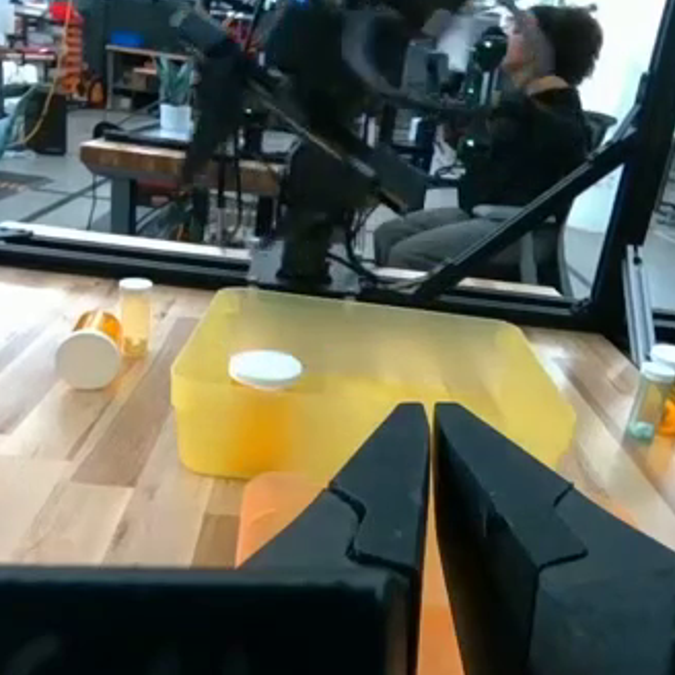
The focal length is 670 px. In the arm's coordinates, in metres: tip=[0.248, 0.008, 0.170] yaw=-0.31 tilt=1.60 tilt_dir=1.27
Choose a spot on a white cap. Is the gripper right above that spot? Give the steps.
White cap: pixel (266, 369)
Going straight down, the gripper lands: below the picture
Offset right in the picture ≈ -0.066 m
Offset up in the picture ≈ 0.293 m
Picture right, in the arm's axes = (cos(yaw), sin(yaw)) = (cos(-0.31), sin(-0.31)) = (0.952, -0.305)
Picture up, in the arm's axes = (-sin(yaw), cos(yaw)) = (0.305, 0.952)
Move = offset right * picture right + offset up * picture up = -0.066 * (0.952, -0.305) + 0.293 * (0.305, 0.952) = (0.027, 0.299) m
Target = tip + move = (0.248, 0.008) + (0.027, 0.299) = (0.275, 0.307) m
Length of the move = sqrt(0.027^2 + 0.299^2) = 0.300 m
Lined up (within 0.02 m)? 0.300 >= 0.02, so no
